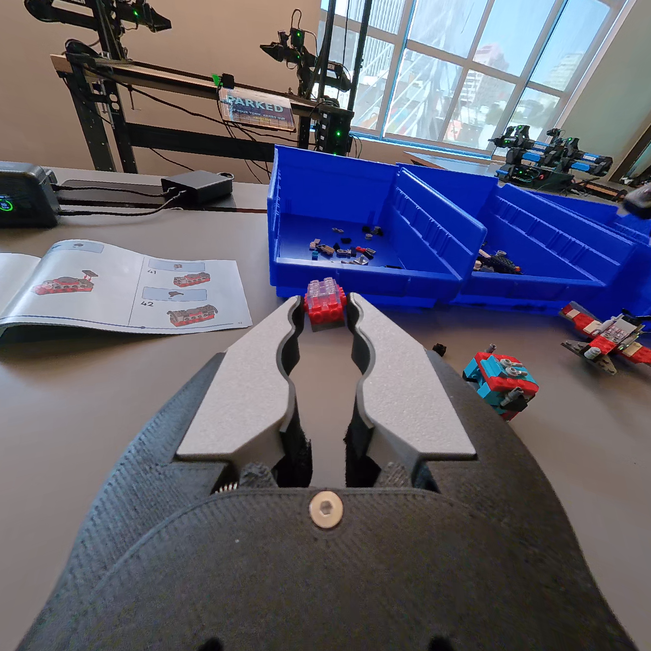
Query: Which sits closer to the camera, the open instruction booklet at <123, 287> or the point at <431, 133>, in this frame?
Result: The open instruction booklet at <123, 287>
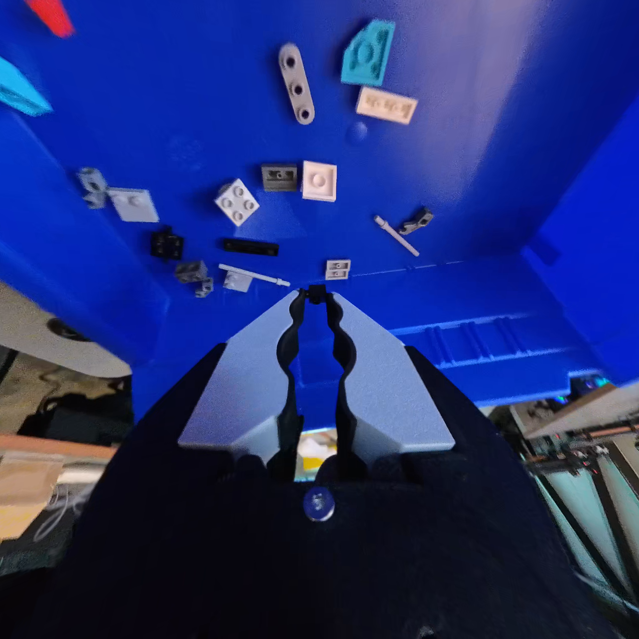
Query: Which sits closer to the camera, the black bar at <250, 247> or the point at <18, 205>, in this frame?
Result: The point at <18, 205>
